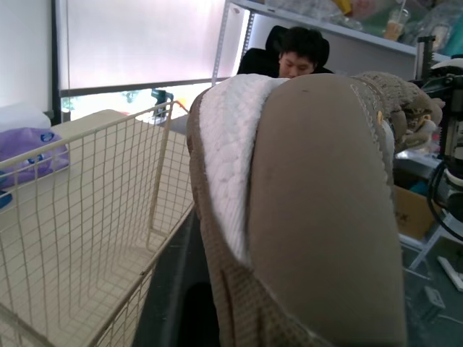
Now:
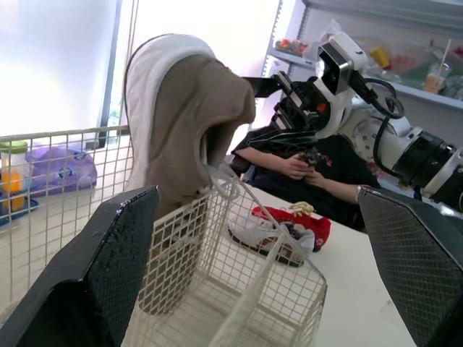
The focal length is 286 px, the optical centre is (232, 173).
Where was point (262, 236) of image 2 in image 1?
hidden
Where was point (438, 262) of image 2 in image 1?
on the gripper
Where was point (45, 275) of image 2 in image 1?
on the gripper
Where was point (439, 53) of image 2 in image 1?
out of view
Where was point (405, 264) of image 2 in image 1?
on the gripper
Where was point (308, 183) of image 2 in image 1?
hidden
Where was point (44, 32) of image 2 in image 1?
out of view
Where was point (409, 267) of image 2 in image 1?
on the gripper
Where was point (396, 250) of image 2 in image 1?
on the gripper
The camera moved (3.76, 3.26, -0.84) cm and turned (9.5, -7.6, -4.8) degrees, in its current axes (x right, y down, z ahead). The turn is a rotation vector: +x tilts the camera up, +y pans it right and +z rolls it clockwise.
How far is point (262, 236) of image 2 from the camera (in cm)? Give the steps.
In image 1: hidden, so can't triangulate
Depth: about 52.0 cm
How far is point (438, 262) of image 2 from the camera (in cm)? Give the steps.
In image 1: it moves with the camera, so can't triangulate
Depth: about 6.2 cm
